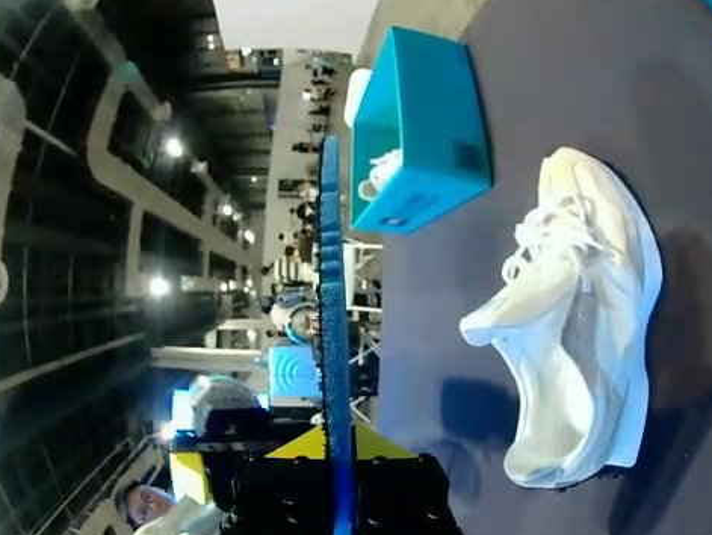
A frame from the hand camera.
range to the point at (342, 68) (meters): 6.2
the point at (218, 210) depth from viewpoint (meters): 7.4
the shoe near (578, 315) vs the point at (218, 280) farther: point at (218, 280)
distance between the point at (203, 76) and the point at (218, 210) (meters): 3.6
